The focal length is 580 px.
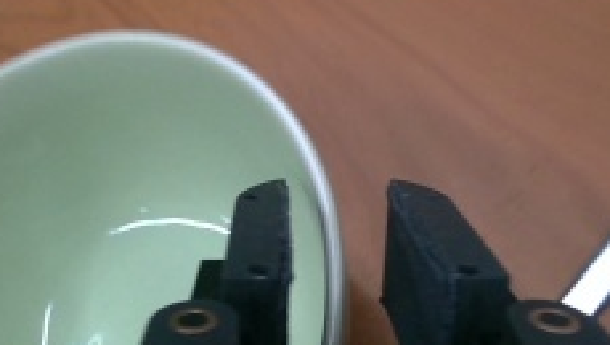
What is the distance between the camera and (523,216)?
0.148 metres

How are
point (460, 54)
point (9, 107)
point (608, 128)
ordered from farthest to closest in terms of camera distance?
point (460, 54) > point (608, 128) > point (9, 107)

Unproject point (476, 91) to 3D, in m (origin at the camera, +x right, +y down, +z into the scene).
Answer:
(0.049, -0.023, 0.167)

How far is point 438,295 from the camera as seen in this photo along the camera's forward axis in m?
0.076

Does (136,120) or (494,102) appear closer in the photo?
(136,120)

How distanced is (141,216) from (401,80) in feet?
0.286

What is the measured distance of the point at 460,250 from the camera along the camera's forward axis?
0.080 metres

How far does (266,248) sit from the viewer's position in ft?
0.253

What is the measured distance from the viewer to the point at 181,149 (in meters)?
0.143

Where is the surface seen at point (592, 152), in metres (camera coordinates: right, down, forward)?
(0.074, -0.005, 0.150)

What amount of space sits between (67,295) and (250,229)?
0.351 ft

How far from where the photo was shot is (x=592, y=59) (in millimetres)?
161

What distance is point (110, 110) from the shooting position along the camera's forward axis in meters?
0.136

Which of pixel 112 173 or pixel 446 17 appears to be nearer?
pixel 112 173

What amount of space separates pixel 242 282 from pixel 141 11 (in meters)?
0.180

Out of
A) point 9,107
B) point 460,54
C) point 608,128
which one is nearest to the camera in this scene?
point 9,107

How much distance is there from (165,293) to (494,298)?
11.1cm

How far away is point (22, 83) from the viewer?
12.6cm

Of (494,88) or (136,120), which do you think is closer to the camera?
(136,120)

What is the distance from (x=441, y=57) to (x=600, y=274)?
0.076 metres

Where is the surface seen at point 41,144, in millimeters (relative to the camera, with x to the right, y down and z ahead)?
(-66, -7, 141)

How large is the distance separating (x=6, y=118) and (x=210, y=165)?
4.8cm

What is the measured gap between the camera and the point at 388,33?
185 mm
